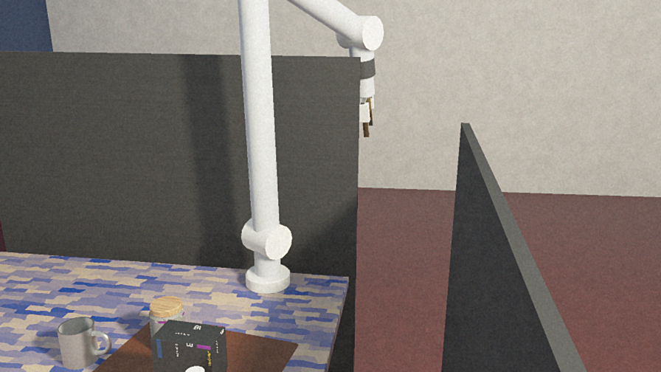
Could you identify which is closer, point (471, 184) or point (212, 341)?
point (212, 341)

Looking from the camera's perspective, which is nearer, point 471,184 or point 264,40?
point 471,184

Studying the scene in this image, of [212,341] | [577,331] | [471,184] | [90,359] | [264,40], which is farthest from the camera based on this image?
[577,331]

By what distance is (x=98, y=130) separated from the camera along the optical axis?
5.159 feet

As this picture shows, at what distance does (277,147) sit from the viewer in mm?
1509

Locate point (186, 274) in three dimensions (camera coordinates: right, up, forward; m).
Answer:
(-0.396, -0.242, 1.498)

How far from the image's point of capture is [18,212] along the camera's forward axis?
169.9 centimetres

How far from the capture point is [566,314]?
2663mm

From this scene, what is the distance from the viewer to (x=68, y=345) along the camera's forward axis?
1.08m

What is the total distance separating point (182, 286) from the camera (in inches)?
56.31

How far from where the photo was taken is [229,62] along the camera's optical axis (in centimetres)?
145.6

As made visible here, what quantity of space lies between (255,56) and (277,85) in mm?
235

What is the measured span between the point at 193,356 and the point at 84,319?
0.37m

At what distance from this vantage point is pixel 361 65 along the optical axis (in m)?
1.49

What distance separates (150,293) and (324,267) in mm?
490

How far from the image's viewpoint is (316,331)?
123.4cm

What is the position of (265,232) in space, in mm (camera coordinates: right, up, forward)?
(-160, -114, 1354)

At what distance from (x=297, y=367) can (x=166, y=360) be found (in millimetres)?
293

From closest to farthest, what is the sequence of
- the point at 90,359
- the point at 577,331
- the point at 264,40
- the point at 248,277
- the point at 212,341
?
the point at 212,341
the point at 90,359
the point at 264,40
the point at 248,277
the point at 577,331

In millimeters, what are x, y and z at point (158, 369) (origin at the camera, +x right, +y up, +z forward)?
(-294, -312, 930)

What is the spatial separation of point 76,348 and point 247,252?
0.61m

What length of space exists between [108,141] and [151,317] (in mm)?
660

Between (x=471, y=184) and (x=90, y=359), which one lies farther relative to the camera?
(x=90, y=359)
